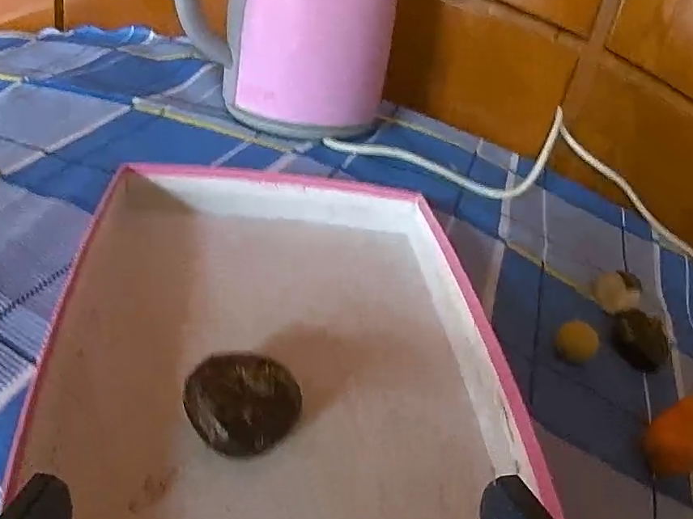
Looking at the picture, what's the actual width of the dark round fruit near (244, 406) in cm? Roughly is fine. ~4 centimetres.
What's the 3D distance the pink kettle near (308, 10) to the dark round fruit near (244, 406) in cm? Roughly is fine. ~31 centimetres.
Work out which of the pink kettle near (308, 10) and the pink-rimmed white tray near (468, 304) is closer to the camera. The pink-rimmed white tray.
